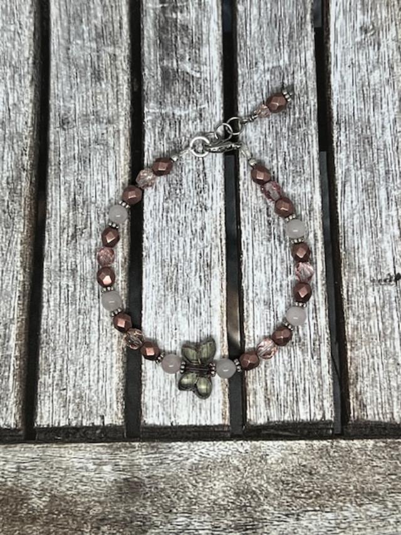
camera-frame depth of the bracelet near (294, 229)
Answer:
The bracelet near (294, 229) sits 32.7 cm from the camera.
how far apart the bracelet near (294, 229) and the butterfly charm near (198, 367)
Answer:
The distance of the bracelet near (294, 229) from the butterfly charm near (198, 367) is about 5.5 cm.
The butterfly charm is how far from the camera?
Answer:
Along the camera's viewing axis, the butterfly charm is 31.7 cm out.
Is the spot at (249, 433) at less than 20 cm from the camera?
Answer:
No.
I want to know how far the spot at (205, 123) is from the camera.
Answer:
Seen from the camera, the spot at (205, 123) lies at a depth of 34.1 cm.
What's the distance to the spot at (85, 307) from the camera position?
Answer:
The depth at the spot at (85, 307) is 32.7 cm.
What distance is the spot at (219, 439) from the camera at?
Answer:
Measured from the camera, the spot at (219, 439) is 30.8 cm away.
